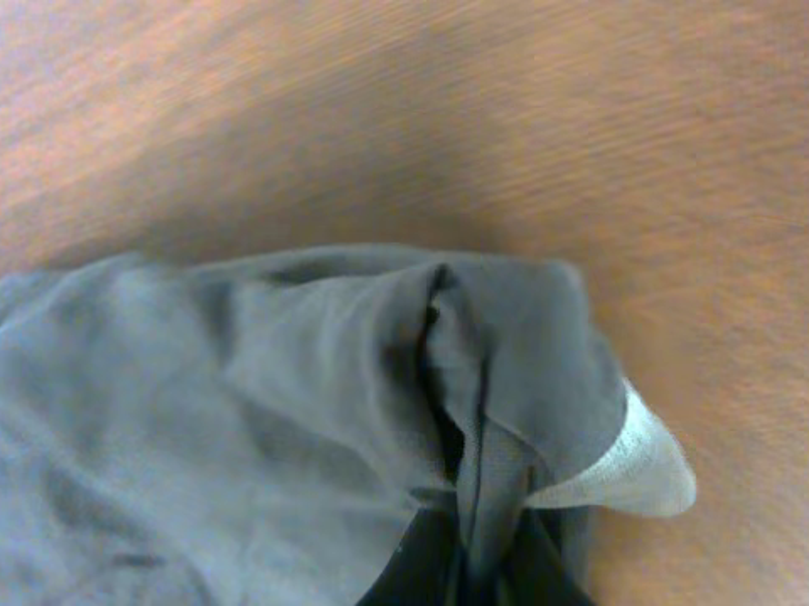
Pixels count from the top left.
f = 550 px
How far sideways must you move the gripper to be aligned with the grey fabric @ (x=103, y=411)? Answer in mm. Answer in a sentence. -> The left/right displacement of the grey fabric @ (x=103, y=411) relative to the tool tip is 128 millimetres to the left.
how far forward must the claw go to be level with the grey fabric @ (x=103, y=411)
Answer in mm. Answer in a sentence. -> Moving straight along its axis, the tool tip reaches the level of the grey fabric @ (x=103, y=411) after 81 millimetres.
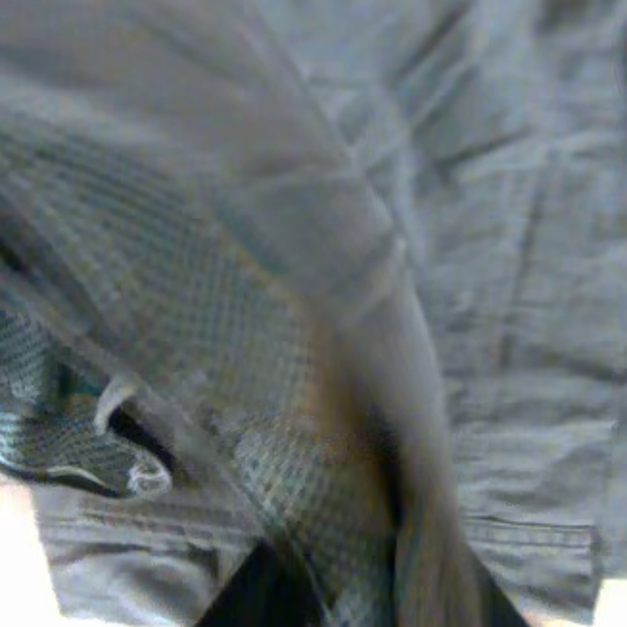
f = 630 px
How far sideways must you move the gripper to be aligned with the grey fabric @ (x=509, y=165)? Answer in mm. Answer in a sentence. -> The left/right displacement of the grey fabric @ (x=509, y=165) relative to the tool tip is 56 millimetres to the right.
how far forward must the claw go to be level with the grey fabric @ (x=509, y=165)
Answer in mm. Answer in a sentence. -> Moving straight along its axis, the tool tip reaches the level of the grey fabric @ (x=509, y=165) after 178 millimetres.
